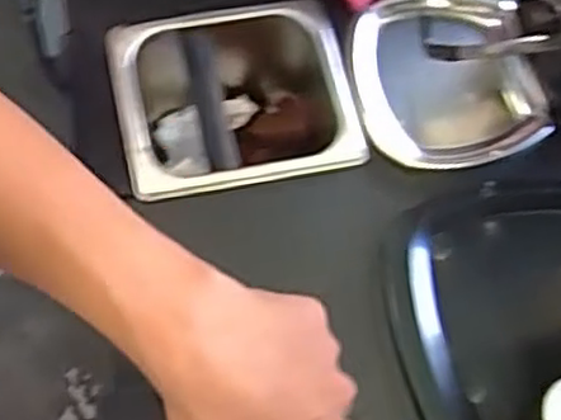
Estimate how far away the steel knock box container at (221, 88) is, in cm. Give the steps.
Opposite edges: (117, 122), (349, 81)
True size ≈ 19.7 cm
Size in pixels = √((349 − 117)² + (122 − 81)²) = 236 px
Focal length ≈ 840 px
Depth = focal length × true size ÷ size in pixels = 840 × 19.7 ÷ 236 = 70.1 cm
